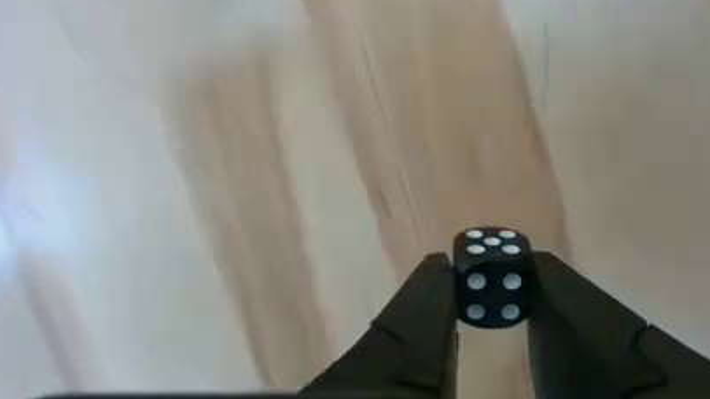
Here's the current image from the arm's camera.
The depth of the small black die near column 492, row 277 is 9 cm.
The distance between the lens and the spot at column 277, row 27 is 13 cm.
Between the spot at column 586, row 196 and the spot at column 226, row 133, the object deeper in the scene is the spot at column 226, row 133.
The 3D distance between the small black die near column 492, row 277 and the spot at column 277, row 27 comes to 8 cm.
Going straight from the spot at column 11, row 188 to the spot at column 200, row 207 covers 5 cm.
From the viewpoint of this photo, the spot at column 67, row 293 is 16 cm away.
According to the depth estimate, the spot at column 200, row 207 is 15 cm from the camera.
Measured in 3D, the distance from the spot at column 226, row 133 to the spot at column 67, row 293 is 6 cm.
